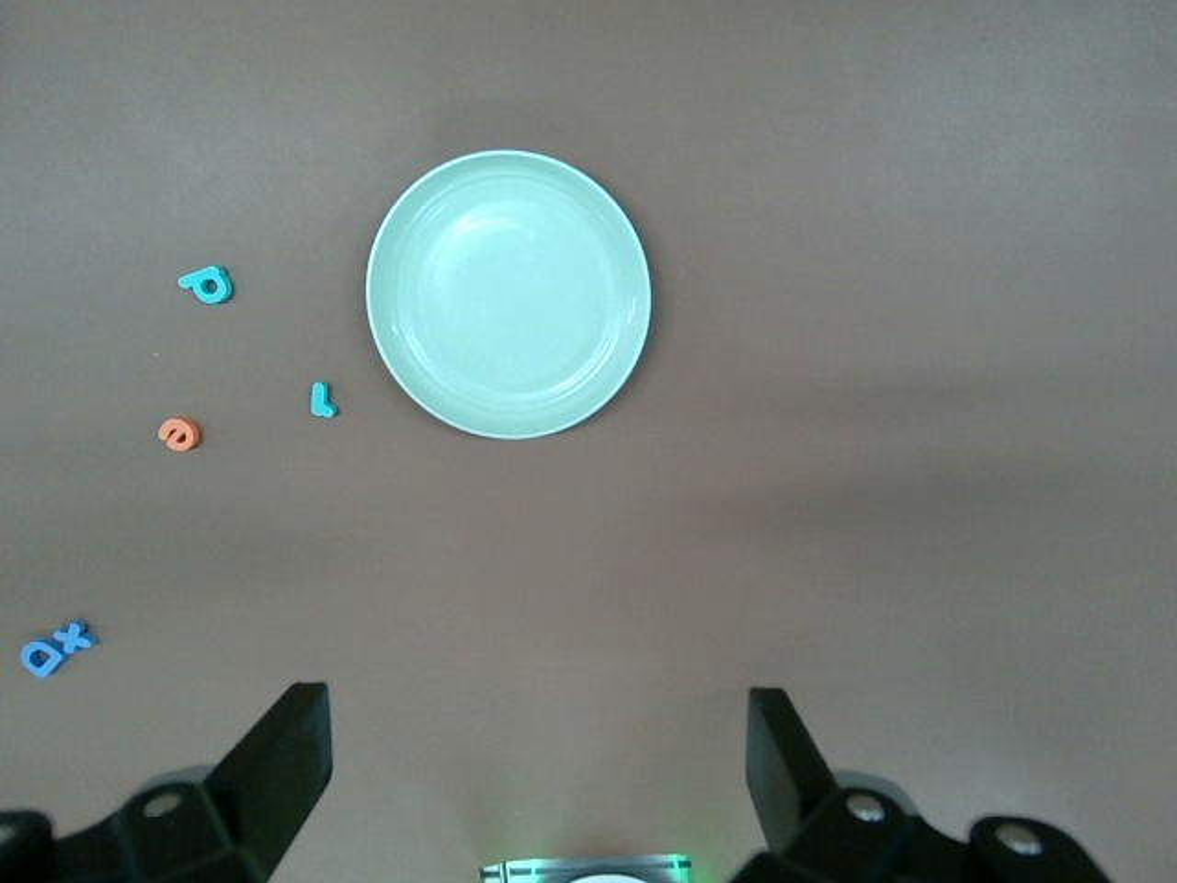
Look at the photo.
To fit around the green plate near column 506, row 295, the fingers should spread 199 millimeters.
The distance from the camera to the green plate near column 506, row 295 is 518 millimeters.
